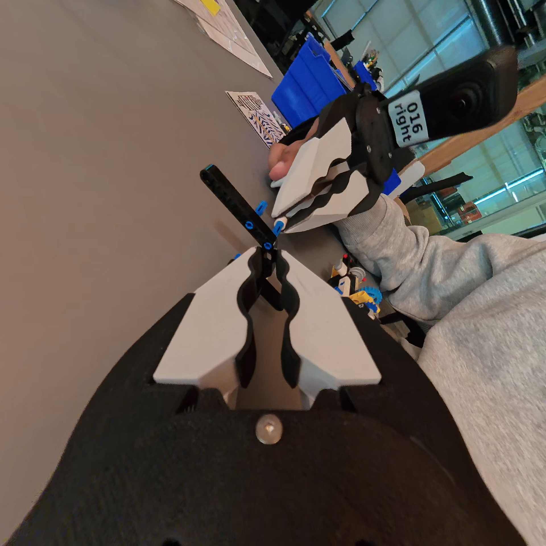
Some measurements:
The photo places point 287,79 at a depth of 39.5cm.
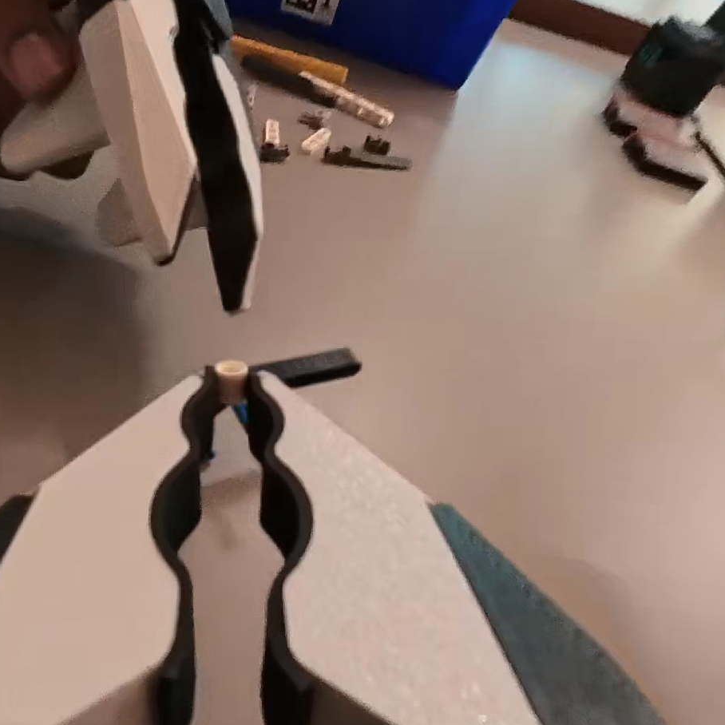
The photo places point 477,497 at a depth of 25.8cm.
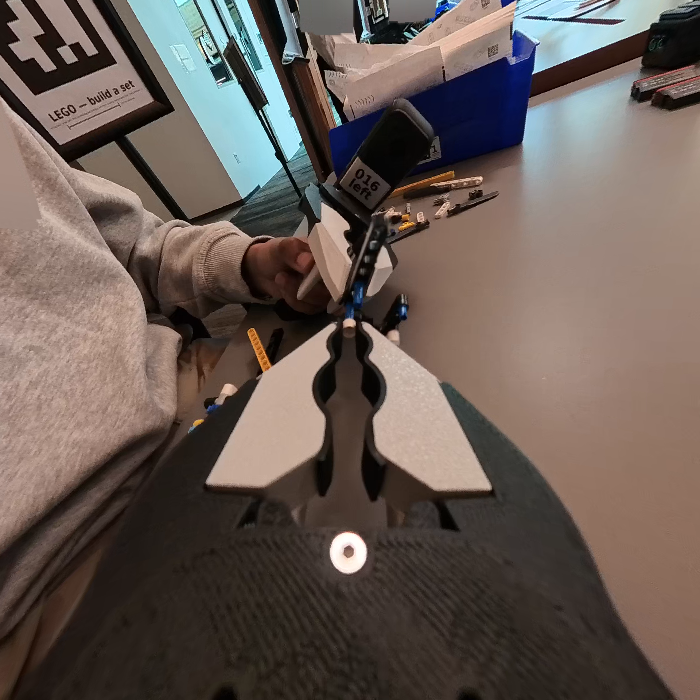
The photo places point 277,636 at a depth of 4.1cm.
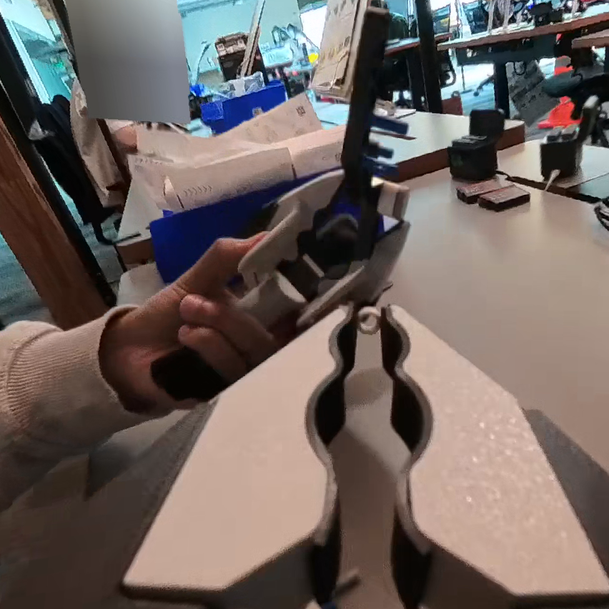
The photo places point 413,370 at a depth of 10.1cm.
